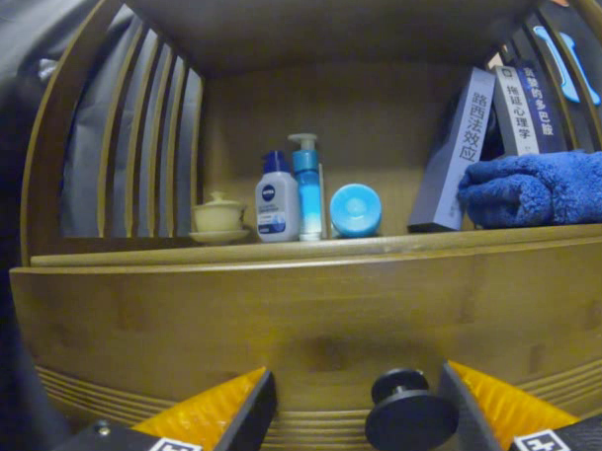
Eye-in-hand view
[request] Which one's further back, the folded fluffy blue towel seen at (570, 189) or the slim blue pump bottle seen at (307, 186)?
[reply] The slim blue pump bottle
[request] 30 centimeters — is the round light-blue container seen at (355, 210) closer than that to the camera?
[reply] Yes
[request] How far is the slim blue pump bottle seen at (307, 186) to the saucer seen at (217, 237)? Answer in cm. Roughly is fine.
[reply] Roughly 15 centimeters
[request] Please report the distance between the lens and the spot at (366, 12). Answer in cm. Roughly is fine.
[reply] Roughly 37 centimeters
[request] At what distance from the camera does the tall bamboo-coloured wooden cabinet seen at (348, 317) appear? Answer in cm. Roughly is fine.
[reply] Roughly 13 centimeters
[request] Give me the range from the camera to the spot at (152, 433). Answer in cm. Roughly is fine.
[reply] Roughly 8 centimeters
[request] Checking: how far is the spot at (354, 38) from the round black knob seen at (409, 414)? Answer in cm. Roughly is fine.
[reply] Roughly 56 centimeters
